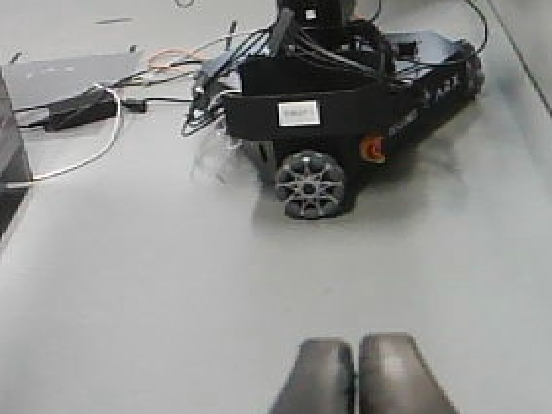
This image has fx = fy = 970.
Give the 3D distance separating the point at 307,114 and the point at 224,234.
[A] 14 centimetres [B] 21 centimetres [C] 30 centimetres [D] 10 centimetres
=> C
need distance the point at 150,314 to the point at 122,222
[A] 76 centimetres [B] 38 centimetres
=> B
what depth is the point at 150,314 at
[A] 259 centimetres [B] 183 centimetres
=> B
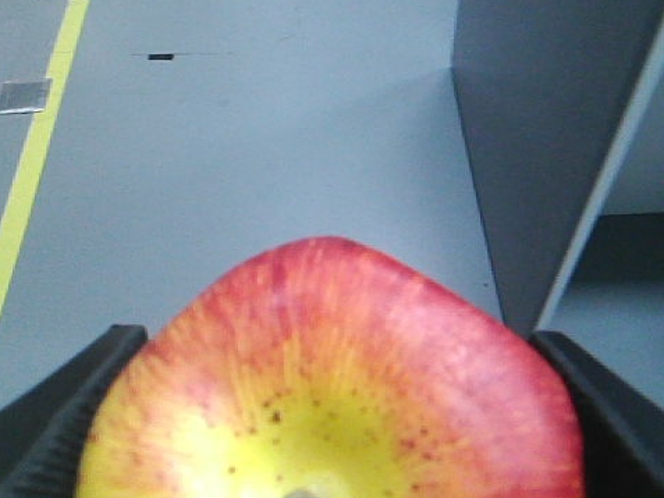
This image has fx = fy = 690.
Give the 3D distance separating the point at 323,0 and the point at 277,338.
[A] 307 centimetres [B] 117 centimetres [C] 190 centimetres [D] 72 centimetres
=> C
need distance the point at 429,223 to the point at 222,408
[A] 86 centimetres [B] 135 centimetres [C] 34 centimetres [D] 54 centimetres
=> B
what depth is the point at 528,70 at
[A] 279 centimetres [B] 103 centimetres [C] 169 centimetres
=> B
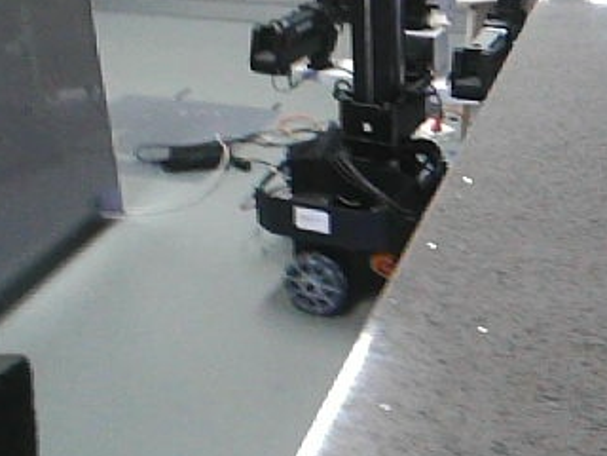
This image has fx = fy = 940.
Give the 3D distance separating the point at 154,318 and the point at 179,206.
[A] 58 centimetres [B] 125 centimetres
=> A
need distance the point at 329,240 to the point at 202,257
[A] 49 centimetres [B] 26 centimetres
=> A
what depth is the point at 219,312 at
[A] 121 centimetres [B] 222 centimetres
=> B
